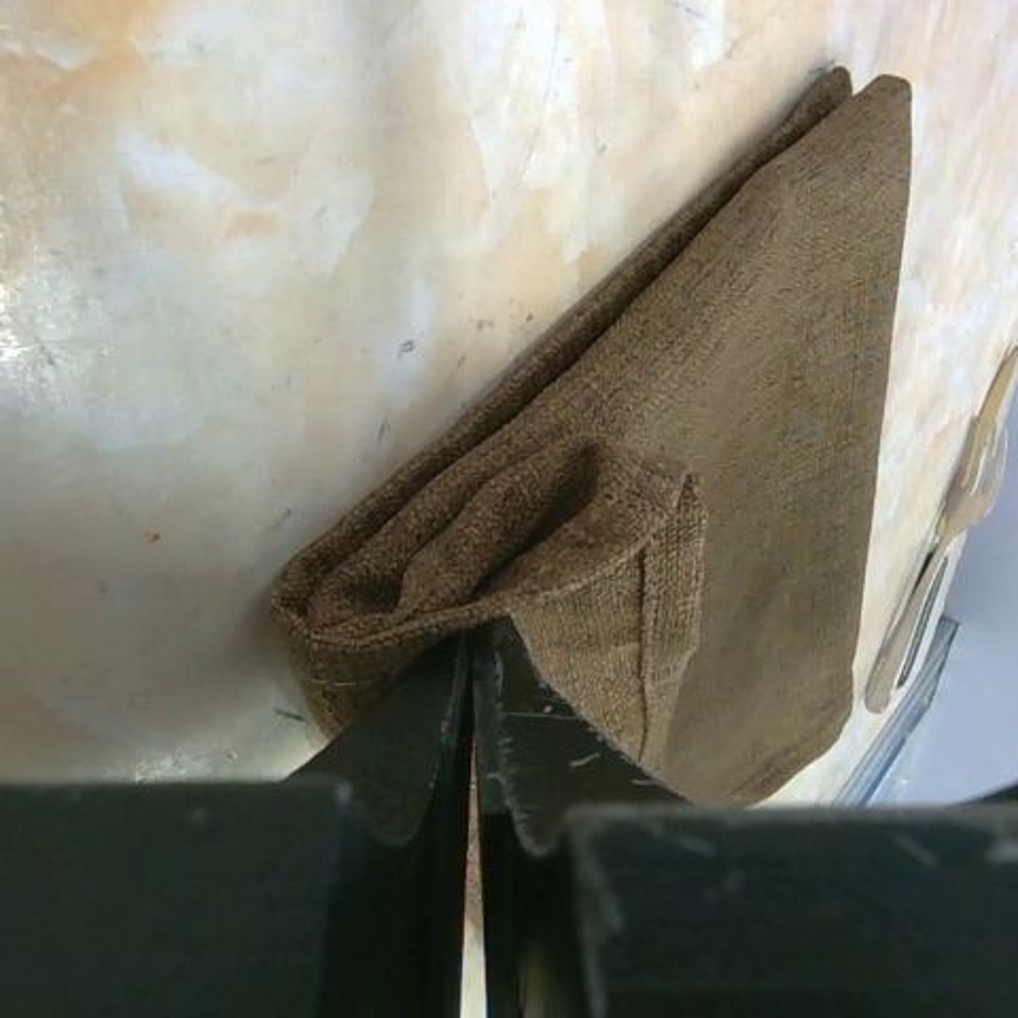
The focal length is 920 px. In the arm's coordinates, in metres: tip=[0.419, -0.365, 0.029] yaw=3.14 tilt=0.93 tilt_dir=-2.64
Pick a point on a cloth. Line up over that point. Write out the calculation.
Cloth: pixel (628, 510)
Spot straight below the gripper: (435, 609)
Offset right in the picture ≈ 0.012 m
Offset up in the picture ≈ 0.024 m
Picture right, in the arm's axes = (cos(yaw), sin(yaw)) = (cos(3.14), sin(3.14)) = (-1.000, 0.002)
Picture up, in the arm's axes = (-sin(yaw), cos(yaw)) = (-0.002, -1.000)
Move = offset right · picture right + offset up · picture up = 0.012 · (-1.000, 0.002) + 0.024 · (-0.002, -1.000) = (-0.012, -0.024) m
Target = tip + move = (0.419, -0.365) + (-0.012, -0.024) = (0.407, -0.389) m
Length of the move = √((-0.012)² + (-0.024)²) = 0.027 m
Already lined up (within 0.02 m)? 0.027 ≥ 0.02, so no
